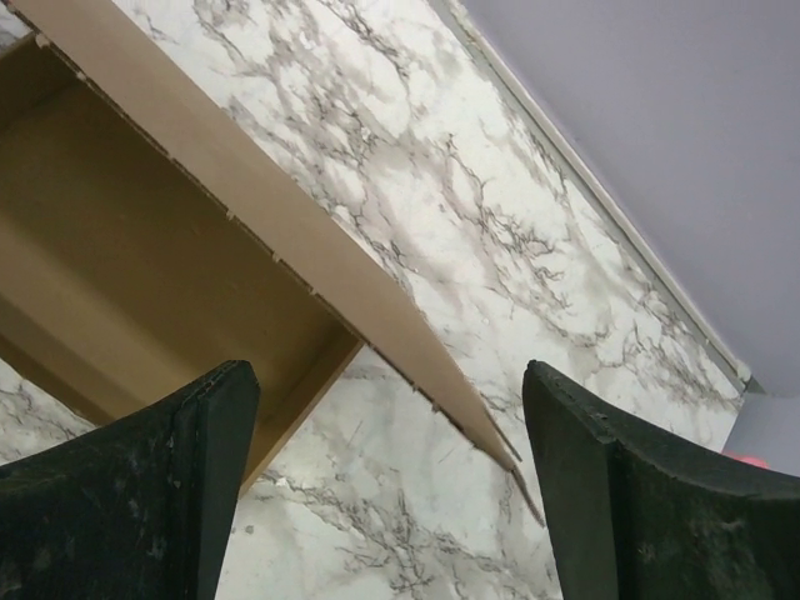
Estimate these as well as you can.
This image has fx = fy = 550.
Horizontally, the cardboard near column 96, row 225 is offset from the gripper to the left.
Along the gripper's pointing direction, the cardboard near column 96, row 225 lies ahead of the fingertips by 186 mm.
